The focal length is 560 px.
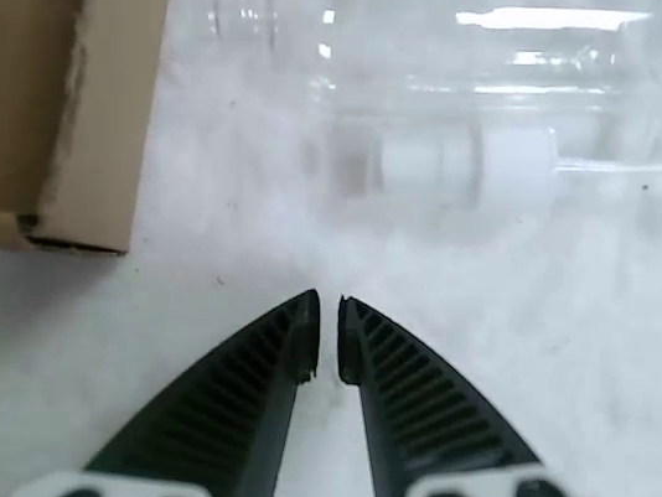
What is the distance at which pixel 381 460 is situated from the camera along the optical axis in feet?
0.30

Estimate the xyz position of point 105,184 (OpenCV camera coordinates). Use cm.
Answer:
(-4.4, -1.3, 11.3)

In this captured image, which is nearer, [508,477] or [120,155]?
[508,477]

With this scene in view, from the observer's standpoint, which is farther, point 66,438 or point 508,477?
point 66,438

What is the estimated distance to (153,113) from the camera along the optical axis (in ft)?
0.47

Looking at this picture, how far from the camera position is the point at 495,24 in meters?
0.15

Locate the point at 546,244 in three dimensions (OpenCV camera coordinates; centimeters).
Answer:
(5.7, -0.1, 14.6)

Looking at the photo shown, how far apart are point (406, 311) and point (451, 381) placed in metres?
0.04

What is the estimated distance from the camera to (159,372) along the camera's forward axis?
0.14 m

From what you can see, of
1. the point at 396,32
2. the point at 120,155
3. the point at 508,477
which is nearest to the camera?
the point at 508,477

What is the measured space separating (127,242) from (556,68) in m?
0.12

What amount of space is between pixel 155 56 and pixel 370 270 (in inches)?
2.92

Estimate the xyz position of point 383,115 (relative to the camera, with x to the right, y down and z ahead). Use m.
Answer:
(0.014, -0.035, 0.145)

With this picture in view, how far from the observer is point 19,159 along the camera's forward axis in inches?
5.58

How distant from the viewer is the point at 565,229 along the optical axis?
147 millimetres

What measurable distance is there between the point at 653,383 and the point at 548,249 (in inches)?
1.78

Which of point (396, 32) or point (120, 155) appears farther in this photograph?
point (396, 32)

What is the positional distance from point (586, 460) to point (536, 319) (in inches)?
1.52

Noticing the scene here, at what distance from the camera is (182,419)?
0.307 feet

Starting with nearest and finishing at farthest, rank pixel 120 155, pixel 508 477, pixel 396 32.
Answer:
pixel 508 477 → pixel 120 155 → pixel 396 32

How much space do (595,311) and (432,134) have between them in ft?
0.22

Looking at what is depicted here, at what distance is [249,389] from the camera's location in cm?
10.2

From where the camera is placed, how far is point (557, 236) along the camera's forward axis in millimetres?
146
